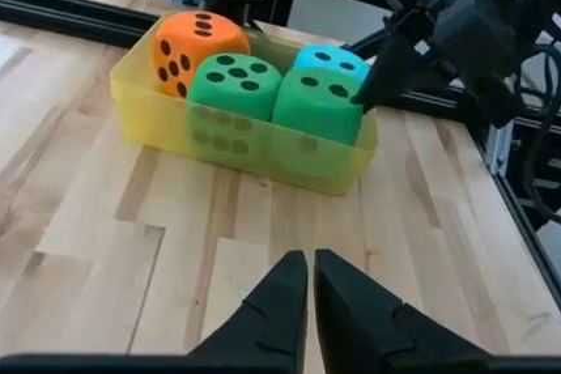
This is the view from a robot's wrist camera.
1. From this vantage point, how far off is the green die at pixel (314, 110)?
A: 52.6 cm
B: 73.7 cm
C: 26.8 cm
D: 37.6 cm
D
2. How much is the width of the green die at pixel (314, 110)?
A: 8.0 cm
B: 4.2 cm
C: 15.1 cm
D: 28.3 cm
A
3. Kindly provide the distance between the yellow tray at pixel (256, 147) and the green die at pixel (314, 110).
A: 3.4 cm
B: 6.4 cm
B
